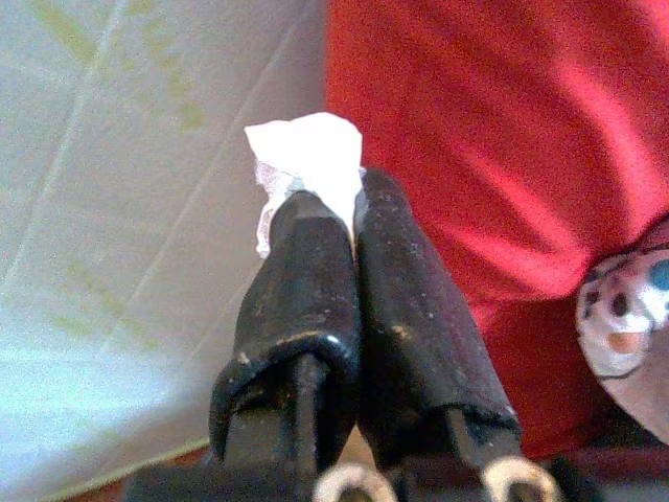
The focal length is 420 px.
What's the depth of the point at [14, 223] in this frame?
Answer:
Approximately 30.2 cm.
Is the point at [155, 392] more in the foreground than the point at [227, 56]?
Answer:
No.
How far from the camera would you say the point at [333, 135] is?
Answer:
Approximately 8.1 cm.
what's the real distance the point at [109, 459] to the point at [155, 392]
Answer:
Approximately 21.5 cm.
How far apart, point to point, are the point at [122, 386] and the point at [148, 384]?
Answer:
Approximately 3.0 cm.
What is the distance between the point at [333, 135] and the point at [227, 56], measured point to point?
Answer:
Approximately 22.3 cm.
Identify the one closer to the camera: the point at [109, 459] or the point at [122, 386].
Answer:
The point at [122, 386].
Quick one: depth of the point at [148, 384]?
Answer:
Approximately 52.8 cm.
